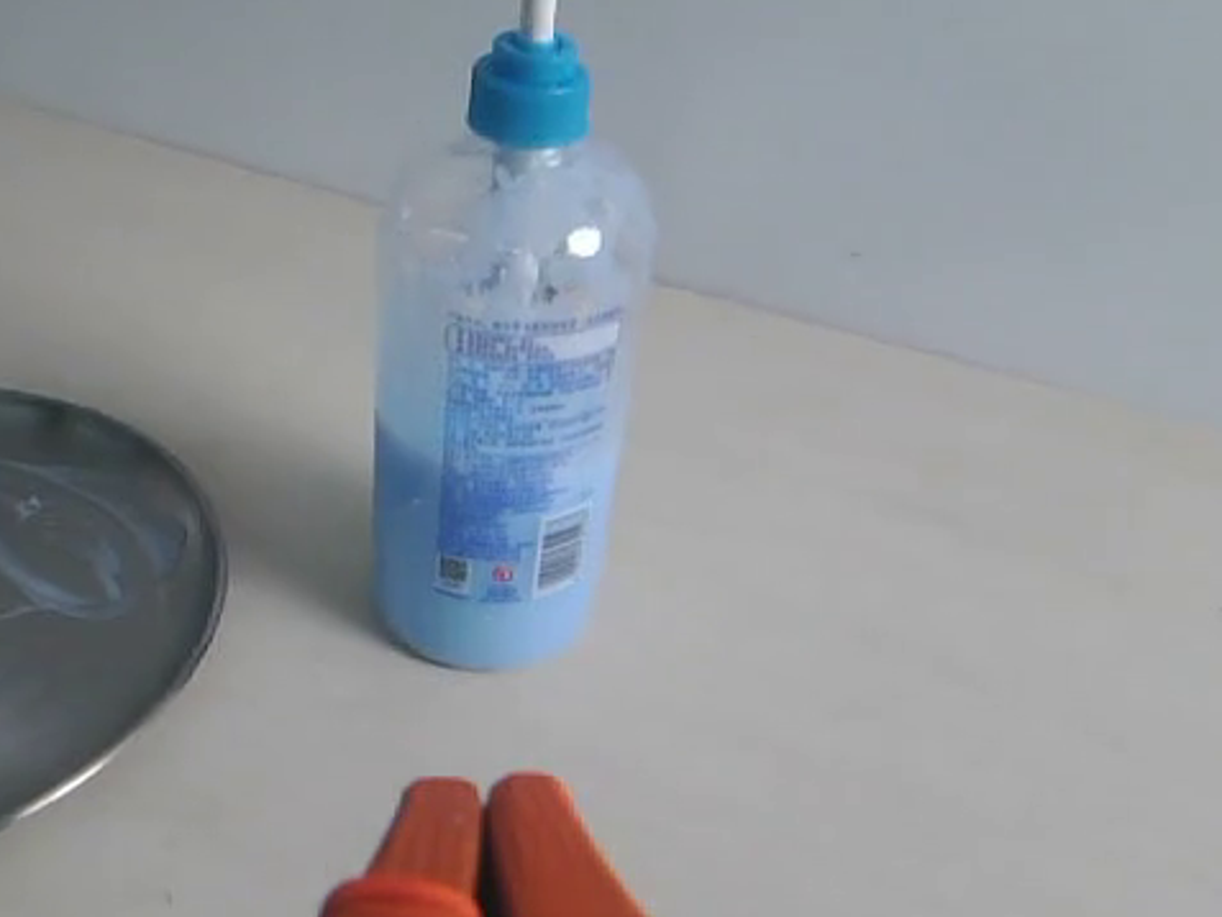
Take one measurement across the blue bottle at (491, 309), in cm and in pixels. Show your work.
Actual size ≈ 8.1 cm
Endpoints: (378, 293), (635, 330)
Size in pixels = sqrt((635 - 378)^2 + (330 - 293)^2) = 260 px
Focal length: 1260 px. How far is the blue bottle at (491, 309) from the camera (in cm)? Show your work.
Depth = focal length * actual size / size in pixels = 1260 * 8.1 / 260 = 39.3 cm
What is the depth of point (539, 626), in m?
0.457
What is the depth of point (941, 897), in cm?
40.4
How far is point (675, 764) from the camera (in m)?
0.440
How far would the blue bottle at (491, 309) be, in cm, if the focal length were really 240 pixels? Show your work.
Depth = focal length * actual size / size in pixels = 240 * 8.1 / 260 = 7.5 cm
